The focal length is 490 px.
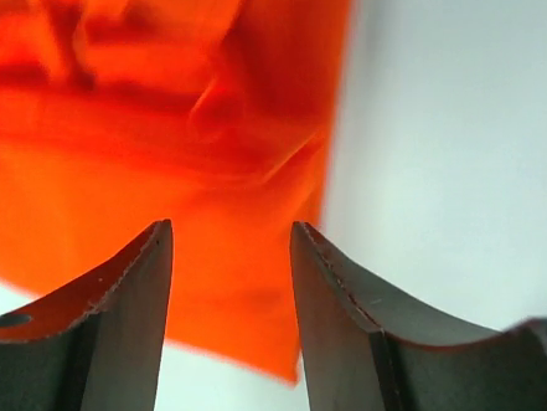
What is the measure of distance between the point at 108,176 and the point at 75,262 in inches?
2.82

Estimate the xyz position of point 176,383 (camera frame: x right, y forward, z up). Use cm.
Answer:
(-7.0, 33.5, -12.7)

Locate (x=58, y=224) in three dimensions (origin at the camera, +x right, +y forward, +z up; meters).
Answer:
(-0.127, 0.268, -0.011)

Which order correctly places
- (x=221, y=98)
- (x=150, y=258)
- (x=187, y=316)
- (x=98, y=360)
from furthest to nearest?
(x=187, y=316) > (x=221, y=98) > (x=150, y=258) > (x=98, y=360)

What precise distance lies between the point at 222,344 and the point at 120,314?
0.203m

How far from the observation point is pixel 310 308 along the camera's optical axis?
0.381ft

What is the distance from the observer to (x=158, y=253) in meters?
0.122

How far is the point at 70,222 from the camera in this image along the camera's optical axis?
265mm

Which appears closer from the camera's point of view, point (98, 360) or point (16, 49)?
point (98, 360)

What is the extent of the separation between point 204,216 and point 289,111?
69 mm

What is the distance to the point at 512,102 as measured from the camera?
0.673 feet

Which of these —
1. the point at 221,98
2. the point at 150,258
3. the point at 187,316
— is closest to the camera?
the point at 150,258

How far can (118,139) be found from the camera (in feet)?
0.724

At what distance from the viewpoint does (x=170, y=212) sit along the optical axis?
243 mm

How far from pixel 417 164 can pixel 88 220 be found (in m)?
0.177

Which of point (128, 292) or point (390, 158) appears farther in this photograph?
point (390, 158)

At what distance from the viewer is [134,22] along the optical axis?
0.206m

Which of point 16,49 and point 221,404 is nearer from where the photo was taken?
point 16,49

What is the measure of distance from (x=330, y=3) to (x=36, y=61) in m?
0.145

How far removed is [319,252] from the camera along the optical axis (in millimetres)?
114

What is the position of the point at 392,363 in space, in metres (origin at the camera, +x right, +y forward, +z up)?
(0.015, 0.062, -0.020)

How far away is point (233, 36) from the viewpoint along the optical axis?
20.0 centimetres

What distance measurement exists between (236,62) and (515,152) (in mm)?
127
